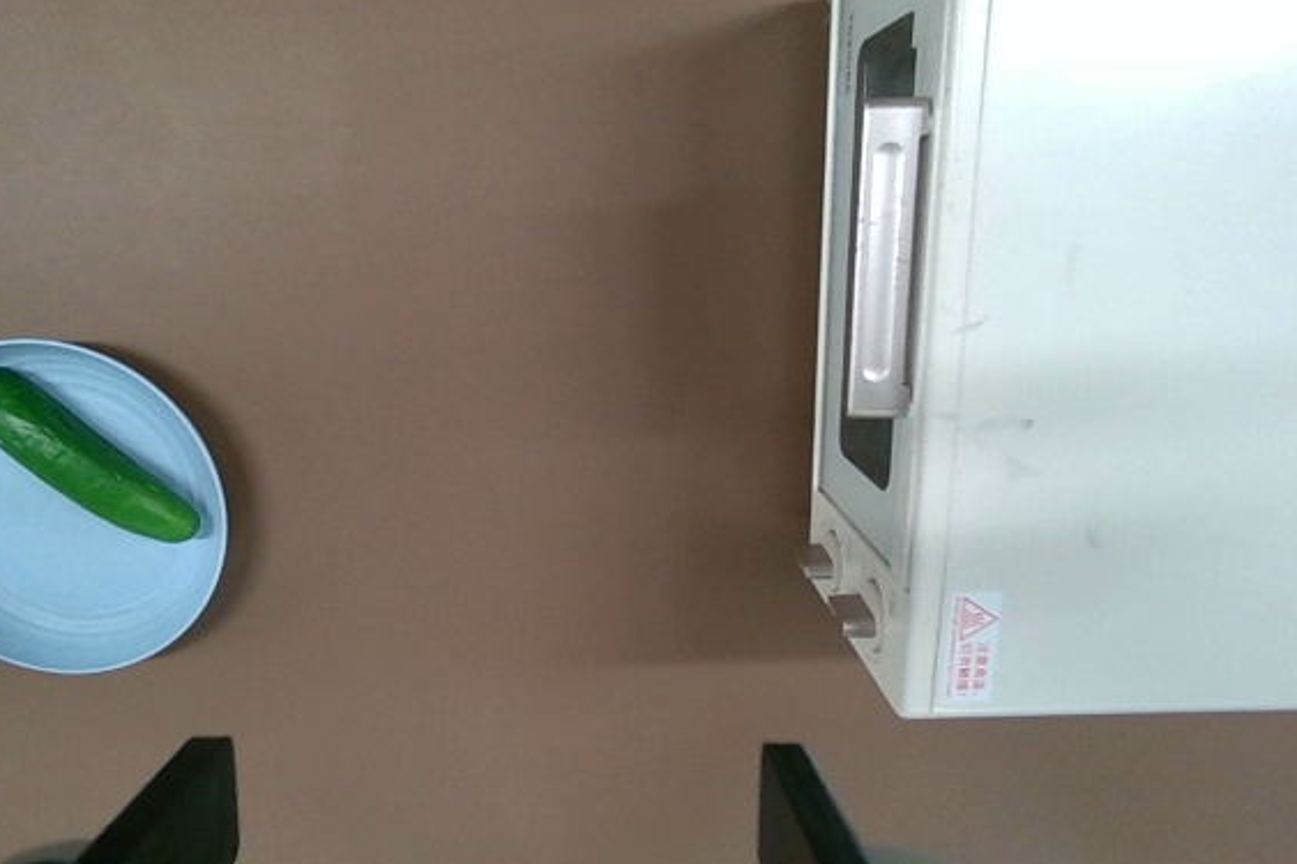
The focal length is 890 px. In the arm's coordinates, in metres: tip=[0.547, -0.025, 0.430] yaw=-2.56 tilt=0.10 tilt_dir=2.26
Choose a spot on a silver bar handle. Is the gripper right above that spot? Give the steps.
Silver bar handle: pixel (894, 125)
Spot straight below the gripper: (550, 373)
Gap right in the image ≈ 0.148 m
Gap up in the image ≈ 0.128 m
Image right, in the arm's axes = (cos(yaw), sin(yaw)) = (cos(-2.56), sin(-2.56)) = (-0.836, -0.549)
Image up, in the arm's axes = (-sin(yaw), cos(yaw)) = (0.549, -0.836)
Move = gap right × image right + gap up × image up = 0.148 × (-0.836, -0.549) + 0.128 × (0.549, -0.836) = (-0.053, -0.188) m
New position = tip + move = (0.547, -0.025) + (-0.053, -0.188) = (0.494, -0.213) m
Distance to move = √((-0.053)² + (-0.188)²) = 0.195 m
Lined up (within 0.02 m)? 0.195 ≥ 0.02, so no
